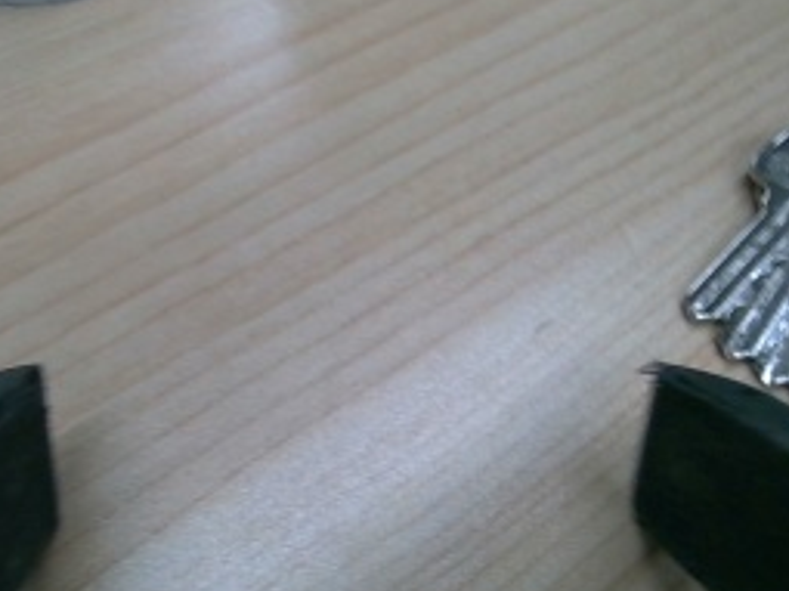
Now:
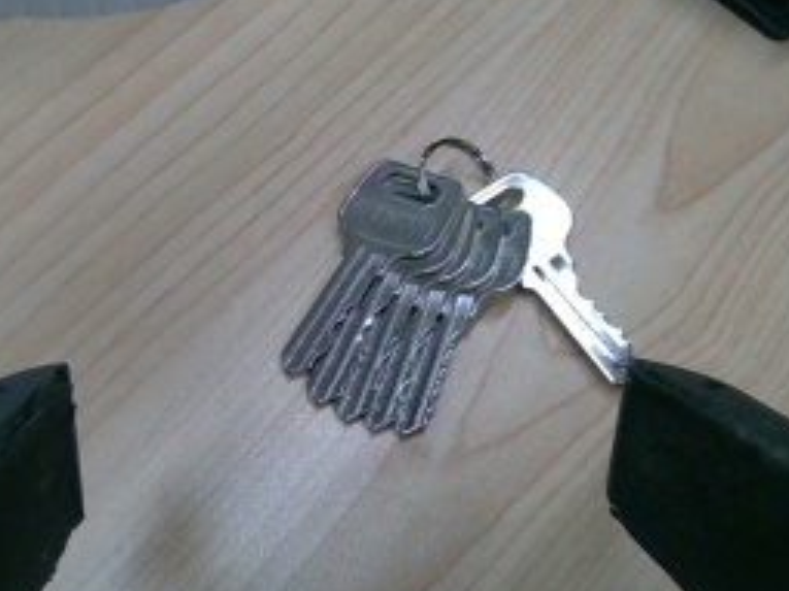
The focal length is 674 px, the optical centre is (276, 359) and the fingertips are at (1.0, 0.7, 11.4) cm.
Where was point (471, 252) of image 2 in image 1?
out of view
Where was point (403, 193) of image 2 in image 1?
out of view
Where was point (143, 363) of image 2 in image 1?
[509, 276]
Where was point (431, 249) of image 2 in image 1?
out of view
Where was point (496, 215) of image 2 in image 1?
out of view
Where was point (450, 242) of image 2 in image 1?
out of view
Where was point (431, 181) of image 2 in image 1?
out of view
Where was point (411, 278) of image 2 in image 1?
out of view
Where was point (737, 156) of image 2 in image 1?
out of view
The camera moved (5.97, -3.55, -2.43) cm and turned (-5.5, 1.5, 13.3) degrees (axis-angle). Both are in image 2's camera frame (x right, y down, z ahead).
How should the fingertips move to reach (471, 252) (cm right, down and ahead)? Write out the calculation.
Match in image 1: out of view, so can't triangulate
Depth by eye: about 13.5 cm
Right of the camera = (x - centre x) * depth / focal length = (471 - 276) * 13.5 / 674 = 3.9 cm
Down from the camera = (y - centre y) * depth / focal length = (252 - 359) * 13.5 / 674 = -2.1 cm
Offset = (right, down, depth) - fingertips = (3.9, -2.1, 13.5) - (1.0, 0.7, 11.4) = (2.9, -2.8, 2.1) cm
Between the fingers? no
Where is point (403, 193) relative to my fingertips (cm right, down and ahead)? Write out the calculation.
Match in image 1: out of view, so can't triangulate
Depth by eye: about 14.1 cm
Right of the camera = (x - centre x) * depth / focal length = (403 - 276) * 14.1 / 674 = 2.7 cm
Down from the camera = (y - centre y) * depth / focal length = (193 - 359) * 14.1 / 674 = -3.5 cm
Offset = (right, down, depth) - fingertips = (2.7, -3.5, 14.1) - (1.0, 0.7, 11.4) = (1.7, -4.2, 2.7) cm
Between the fingers? no
